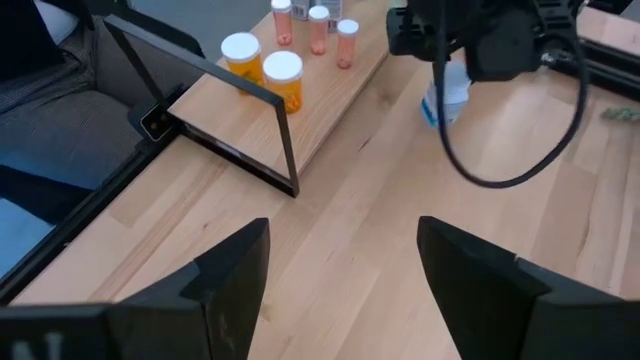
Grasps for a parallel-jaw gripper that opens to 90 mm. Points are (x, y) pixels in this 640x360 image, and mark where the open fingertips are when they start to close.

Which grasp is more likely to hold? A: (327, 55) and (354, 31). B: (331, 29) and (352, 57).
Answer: A

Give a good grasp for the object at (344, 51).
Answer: [[329, 44], [363, 47]]

